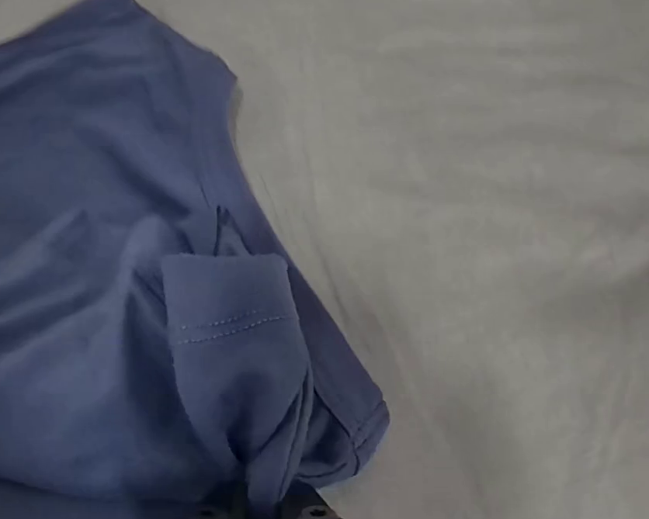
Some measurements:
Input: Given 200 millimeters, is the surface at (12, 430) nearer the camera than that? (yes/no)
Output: yes
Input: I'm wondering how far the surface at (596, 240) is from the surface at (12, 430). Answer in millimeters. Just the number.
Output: 238
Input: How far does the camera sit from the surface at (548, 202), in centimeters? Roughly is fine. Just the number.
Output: 18
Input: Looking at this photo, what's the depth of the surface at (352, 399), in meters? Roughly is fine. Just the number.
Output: 0.12
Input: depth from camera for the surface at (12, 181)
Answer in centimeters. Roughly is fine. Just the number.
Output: 19
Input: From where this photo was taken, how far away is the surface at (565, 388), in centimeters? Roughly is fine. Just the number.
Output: 13
